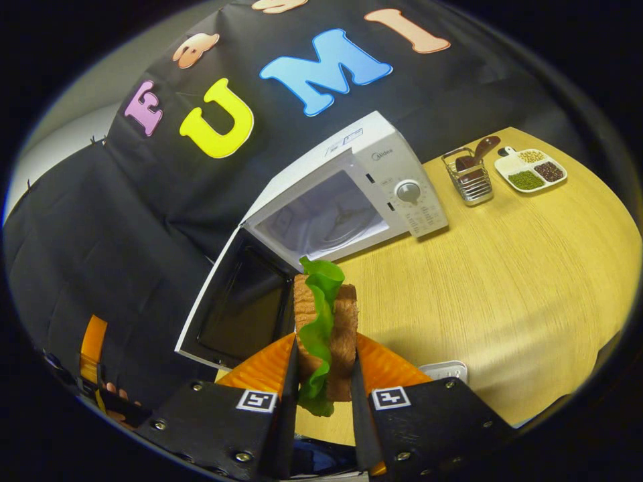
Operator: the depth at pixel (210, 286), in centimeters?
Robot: About 32.8 cm
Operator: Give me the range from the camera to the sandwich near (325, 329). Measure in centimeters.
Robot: About 10.8 cm
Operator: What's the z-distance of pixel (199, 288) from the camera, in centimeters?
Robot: About 107.3 cm
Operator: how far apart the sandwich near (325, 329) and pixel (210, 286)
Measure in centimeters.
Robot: About 29.5 cm
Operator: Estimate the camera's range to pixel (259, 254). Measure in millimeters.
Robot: About 479 mm
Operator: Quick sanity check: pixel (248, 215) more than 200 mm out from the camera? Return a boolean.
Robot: True
